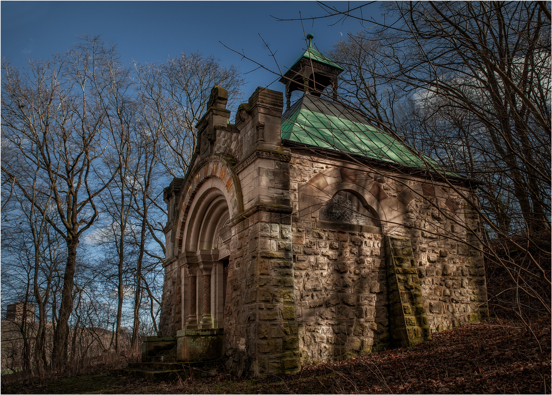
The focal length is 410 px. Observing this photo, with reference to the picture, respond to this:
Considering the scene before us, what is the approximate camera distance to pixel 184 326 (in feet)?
37.3

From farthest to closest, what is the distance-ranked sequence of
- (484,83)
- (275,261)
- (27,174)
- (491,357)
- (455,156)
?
1. (27,174)
2. (275,261)
3. (491,357)
4. (455,156)
5. (484,83)

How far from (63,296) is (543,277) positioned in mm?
14401

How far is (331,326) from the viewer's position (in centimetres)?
870

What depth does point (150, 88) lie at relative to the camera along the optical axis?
20656 mm

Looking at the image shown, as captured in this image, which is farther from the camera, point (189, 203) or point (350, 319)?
point (189, 203)

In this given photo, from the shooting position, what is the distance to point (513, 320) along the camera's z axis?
32.8 ft

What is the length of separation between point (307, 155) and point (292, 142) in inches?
21.2

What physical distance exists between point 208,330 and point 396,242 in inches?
190

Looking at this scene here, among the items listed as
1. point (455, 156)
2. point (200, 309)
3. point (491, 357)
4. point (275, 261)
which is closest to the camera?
point (455, 156)

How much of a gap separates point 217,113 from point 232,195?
2.91 meters

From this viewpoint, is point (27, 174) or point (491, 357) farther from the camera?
point (27, 174)

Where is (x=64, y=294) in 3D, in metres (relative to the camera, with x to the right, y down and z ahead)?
(-7.13, 3.27, 13.97)

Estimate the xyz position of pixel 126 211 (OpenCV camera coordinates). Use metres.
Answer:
(-6.72, 0.62, 18.53)

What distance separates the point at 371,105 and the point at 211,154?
740 cm

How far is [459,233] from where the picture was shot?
1020cm

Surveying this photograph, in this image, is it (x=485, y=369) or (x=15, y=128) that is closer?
(x=485, y=369)

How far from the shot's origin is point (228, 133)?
10312 mm

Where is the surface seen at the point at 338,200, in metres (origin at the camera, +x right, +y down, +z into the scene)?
(1.48, 0.07, 9.89)

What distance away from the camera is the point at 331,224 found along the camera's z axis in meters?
9.41

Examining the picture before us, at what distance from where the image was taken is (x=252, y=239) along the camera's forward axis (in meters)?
8.34

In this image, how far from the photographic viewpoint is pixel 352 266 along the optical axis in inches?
368

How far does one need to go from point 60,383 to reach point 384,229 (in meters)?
8.43
